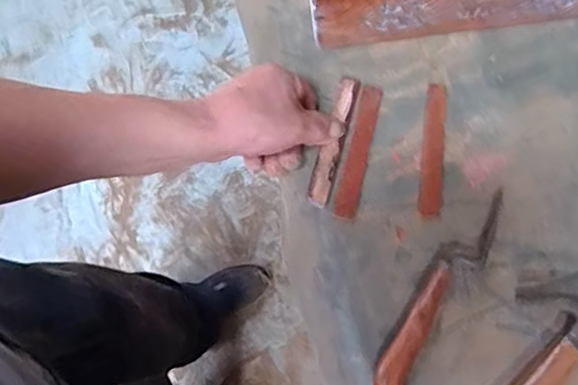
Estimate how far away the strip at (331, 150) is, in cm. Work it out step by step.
Endpoints: (351, 77), (315, 205)
Real span ≈ 11.4 cm
Span in pixels = √((351 − 315)² + (205 − 77)²) = 133 px
Focal length ≈ 550 px
Depth = focal length × real span ÷ span in pixels = 550 × 11.4 ÷ 133 = 47.1 cm
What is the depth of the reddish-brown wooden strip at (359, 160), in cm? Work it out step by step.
Endpoints: (371, 85), (342, 218)
Real span ≈ 11.7 cm
Span in pixels = √((371 − 342)² + (218 − 85)²) = 136 px
Depth = focal length × real span ÷ span in pixels = 550 × 11.7 ÷ 136 = 47.3 cm
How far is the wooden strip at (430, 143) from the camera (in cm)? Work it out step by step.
Endpoints: (436, 83), (429, 218)
Real span ≈ 11.6 cm
Span in pixels = √((436 − 429)² + (218 − 83)²) = 135 px
Depth = focal length × real span ÷ span in pixels = 550 × 11.6 ÷ 135 = 47.3 cm
